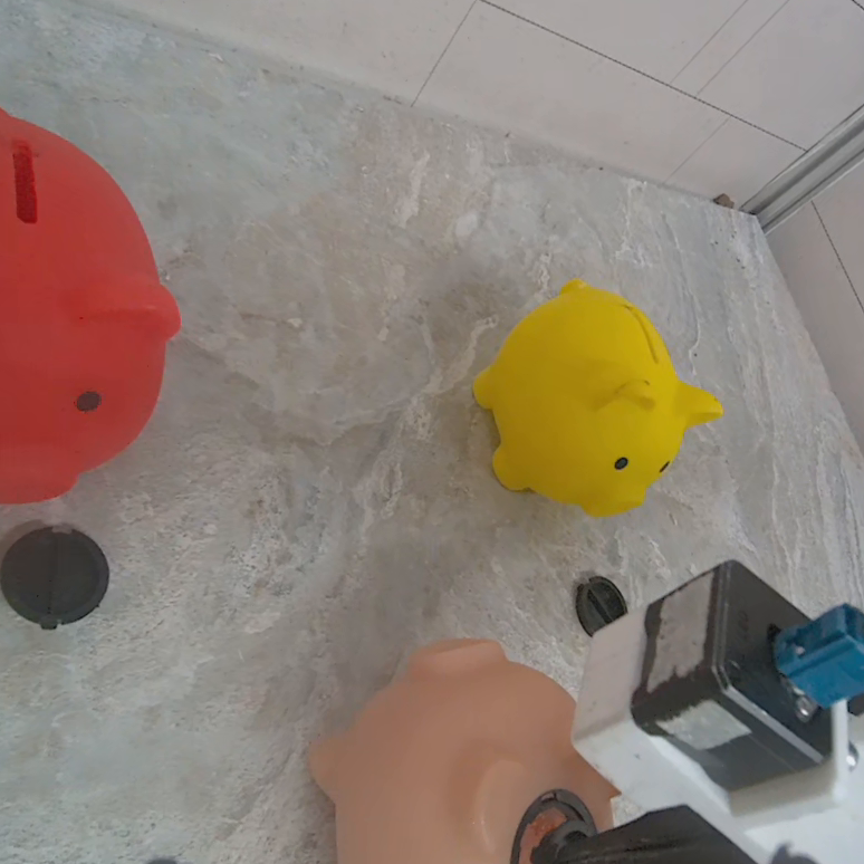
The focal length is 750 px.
Q: What's the depth of the yellow piggy bank at <579, 387> in this frame? Answer in a sentence.
A: That's 0.381 m.
Q: I'm curious how wide the yellow piggy bank at <579, 387> is. Tell me briefly.
A: 0.107 m wide.
